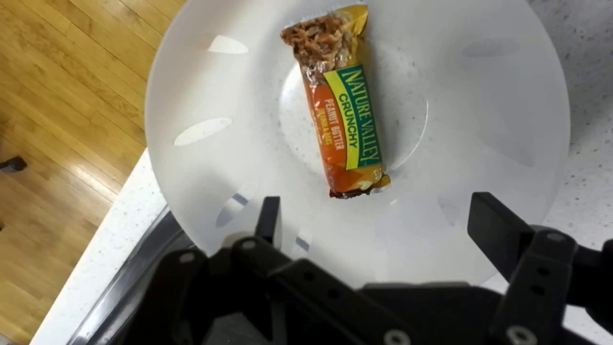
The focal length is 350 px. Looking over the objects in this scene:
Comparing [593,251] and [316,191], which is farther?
[316,191]

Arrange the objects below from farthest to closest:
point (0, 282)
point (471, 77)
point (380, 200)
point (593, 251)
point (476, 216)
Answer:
point (0, 282), point (380, 200), point (471, 77), point (476, 216), point (593, 251)

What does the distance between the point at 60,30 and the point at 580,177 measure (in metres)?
1.448

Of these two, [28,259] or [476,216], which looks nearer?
[476,216]

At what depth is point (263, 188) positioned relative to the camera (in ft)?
0.864

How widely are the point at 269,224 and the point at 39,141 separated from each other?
5.271 ft

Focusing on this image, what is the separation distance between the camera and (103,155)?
1350mm

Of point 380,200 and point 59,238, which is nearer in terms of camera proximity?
point 380,200

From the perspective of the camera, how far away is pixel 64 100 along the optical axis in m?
1.274

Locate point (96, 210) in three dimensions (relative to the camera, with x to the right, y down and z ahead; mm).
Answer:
(-890, 158, 1470)

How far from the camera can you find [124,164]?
1351 millimetres

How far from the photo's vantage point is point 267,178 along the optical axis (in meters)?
0.263

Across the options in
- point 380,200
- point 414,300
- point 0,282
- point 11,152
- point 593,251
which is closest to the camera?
point 414,300

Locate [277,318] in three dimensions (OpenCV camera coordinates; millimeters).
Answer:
(-9, 41, 99)

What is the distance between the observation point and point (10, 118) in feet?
4.361

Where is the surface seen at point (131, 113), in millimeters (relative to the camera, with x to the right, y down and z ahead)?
(-632, -211, 1256)

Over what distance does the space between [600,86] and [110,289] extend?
45.3cm

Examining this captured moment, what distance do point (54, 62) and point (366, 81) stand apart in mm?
1389

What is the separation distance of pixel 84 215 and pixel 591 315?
5.684 ft

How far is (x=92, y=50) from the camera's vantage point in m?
1.178

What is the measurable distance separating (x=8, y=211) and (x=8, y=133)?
401 mm

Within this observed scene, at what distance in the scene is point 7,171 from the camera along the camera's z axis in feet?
4.590

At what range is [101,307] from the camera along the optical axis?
15.22 inches
